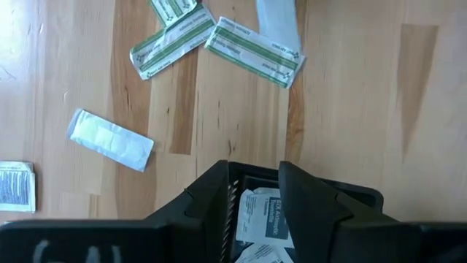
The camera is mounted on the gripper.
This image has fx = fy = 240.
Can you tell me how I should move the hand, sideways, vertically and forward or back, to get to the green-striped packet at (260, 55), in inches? 0.5 inches to the right, 1.9 inches up, 5.3 inches forward
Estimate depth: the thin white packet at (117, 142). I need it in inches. 9.1 inches
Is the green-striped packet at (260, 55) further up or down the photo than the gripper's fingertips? up
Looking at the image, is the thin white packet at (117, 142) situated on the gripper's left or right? left
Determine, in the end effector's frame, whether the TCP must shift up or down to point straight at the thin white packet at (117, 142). down
